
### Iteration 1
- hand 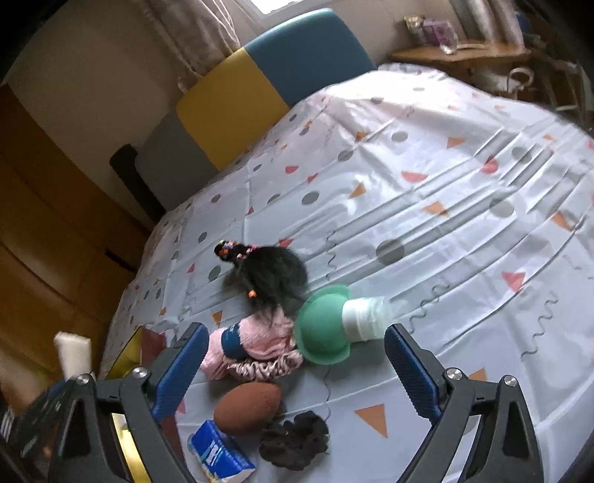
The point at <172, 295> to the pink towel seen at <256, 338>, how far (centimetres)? Approximately 30.5 cm.
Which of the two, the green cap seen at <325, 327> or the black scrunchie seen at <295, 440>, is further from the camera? the green cap
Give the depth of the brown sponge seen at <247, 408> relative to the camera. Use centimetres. About 16.1 cm from the camera.

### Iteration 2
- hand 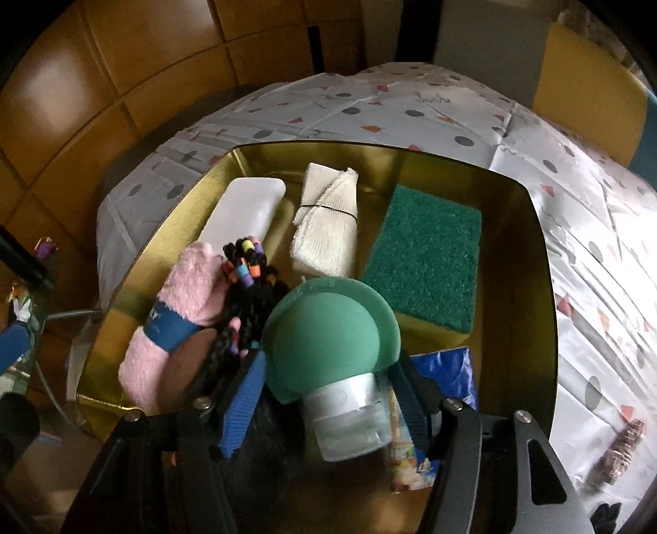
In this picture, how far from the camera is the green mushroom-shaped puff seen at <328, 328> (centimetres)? The depth is 11.2 cm.
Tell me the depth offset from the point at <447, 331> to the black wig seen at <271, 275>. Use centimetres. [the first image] About 8.2 cm further away.
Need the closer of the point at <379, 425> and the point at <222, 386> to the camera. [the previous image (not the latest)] That's the point at <379, 425>.

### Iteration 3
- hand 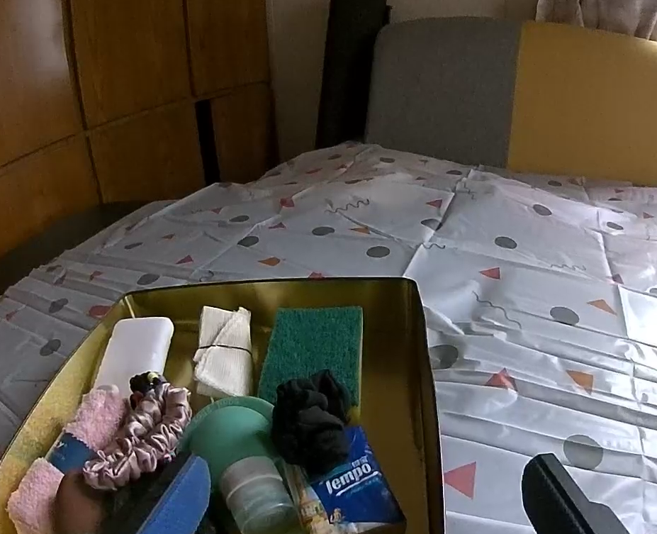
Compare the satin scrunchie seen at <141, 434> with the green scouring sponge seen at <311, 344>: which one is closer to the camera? Looks like the satin scrunchie.
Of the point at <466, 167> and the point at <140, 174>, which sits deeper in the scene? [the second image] The point at <140, 174> is further away.
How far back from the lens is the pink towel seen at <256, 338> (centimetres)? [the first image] Looks like 20.8 cm.
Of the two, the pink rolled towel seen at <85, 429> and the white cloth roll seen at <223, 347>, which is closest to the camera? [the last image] That would be the pink rolled towel.
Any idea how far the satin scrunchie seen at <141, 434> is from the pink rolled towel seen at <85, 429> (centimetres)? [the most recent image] The distance is about 5.4 cm.
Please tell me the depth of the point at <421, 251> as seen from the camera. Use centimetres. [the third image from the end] Roughly 19.9 cm from the viewpoint.
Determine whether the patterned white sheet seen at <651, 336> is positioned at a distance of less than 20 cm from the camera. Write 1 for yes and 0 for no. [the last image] 0
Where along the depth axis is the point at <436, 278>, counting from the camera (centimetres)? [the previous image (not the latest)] It's 13.4 cm away.
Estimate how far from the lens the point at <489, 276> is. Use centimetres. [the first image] Looks like 14.5 cm.
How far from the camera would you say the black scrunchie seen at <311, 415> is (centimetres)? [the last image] It's roughly 20.9 cm from the lens.
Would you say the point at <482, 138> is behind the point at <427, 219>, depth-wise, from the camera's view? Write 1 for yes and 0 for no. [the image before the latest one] 1
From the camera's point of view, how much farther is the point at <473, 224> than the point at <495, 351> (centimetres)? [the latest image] It's 23.4 cm farther away.
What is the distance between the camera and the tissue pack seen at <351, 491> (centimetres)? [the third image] I'd estimate 20.6 cm.
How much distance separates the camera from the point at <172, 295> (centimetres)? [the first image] 42.3 cm, roughly.
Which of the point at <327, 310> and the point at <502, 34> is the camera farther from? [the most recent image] The point at <502, 34> is farther.
